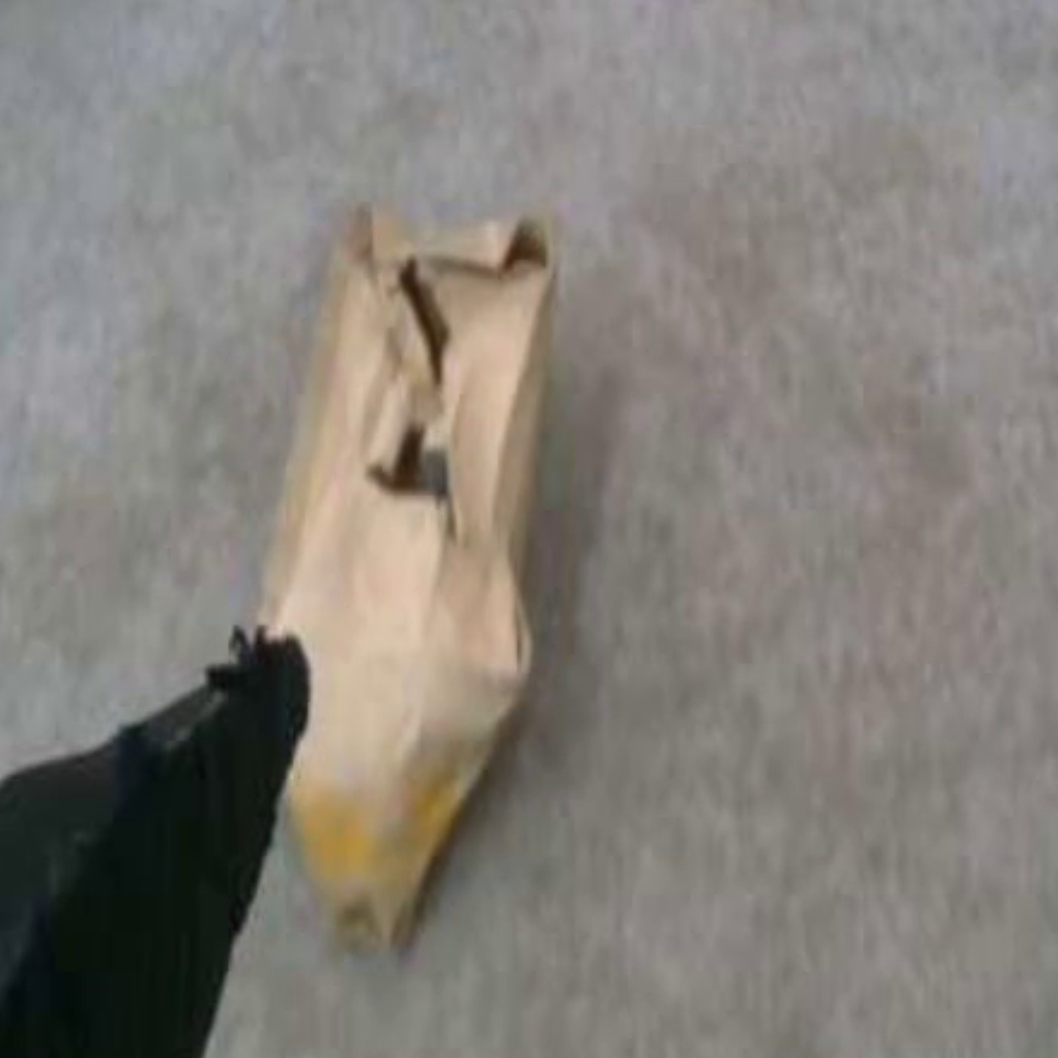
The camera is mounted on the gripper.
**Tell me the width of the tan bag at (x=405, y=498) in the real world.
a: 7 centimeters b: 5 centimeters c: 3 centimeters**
a

